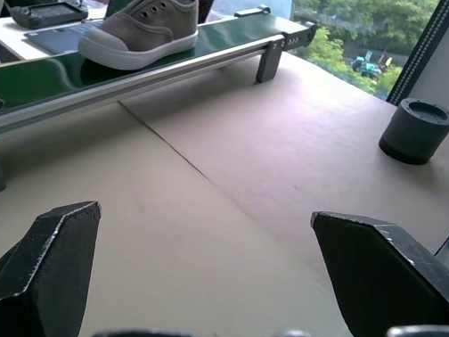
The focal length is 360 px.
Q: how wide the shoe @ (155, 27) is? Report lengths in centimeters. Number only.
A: 6.2
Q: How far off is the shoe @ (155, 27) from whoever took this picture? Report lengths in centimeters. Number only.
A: 36.3
